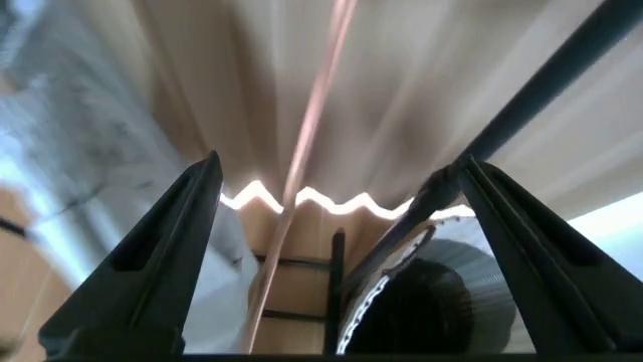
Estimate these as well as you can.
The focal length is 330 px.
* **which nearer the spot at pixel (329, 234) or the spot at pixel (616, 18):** The spot at pixel (616, 18)
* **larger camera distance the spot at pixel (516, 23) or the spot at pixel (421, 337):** The spot at pixel (421, 337)
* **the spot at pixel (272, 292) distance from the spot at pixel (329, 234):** 254 millimeters
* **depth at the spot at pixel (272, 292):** 998 millimeters
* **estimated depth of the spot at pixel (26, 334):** 878 millimeters
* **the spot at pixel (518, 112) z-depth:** 244 millimeters
